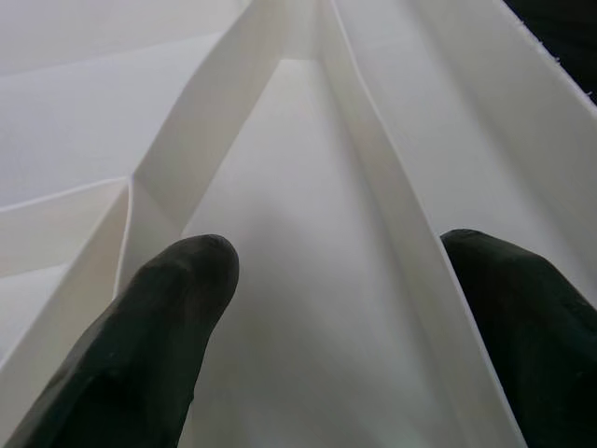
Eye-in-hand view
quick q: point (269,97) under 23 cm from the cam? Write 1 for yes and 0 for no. 1
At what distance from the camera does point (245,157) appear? Roughly 15 cm from the viewpoint.
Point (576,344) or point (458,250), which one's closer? Point (576,344) sits closer.
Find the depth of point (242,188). Point (242,188) sits about 14 cm away.
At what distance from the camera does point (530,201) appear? Close to 13 cm.
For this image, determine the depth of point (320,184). Roughly 14 cm.
